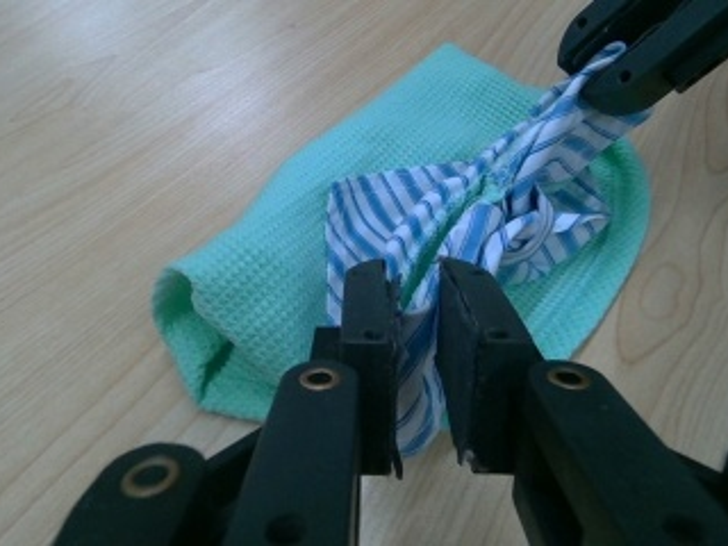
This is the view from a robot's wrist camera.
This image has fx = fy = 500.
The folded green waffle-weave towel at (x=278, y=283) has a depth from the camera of 14.1 cm.
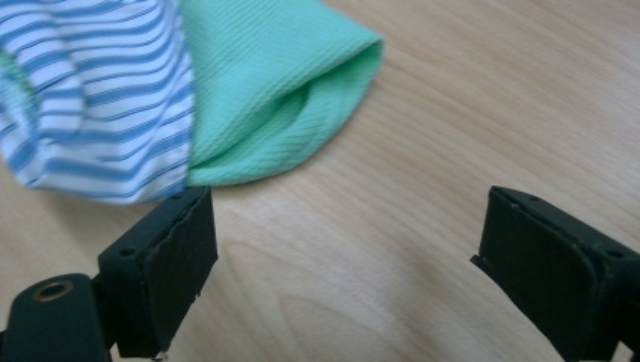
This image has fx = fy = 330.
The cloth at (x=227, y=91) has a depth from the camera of 13.4 cm.
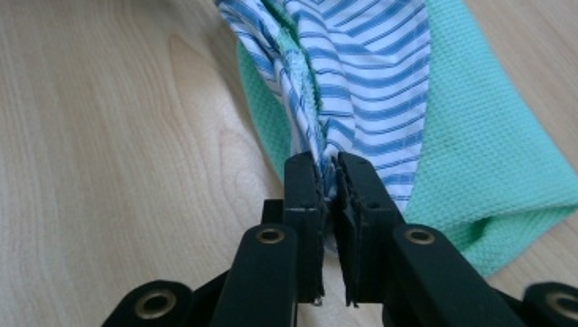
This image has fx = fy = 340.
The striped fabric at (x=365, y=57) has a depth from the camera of 14.4 cm.
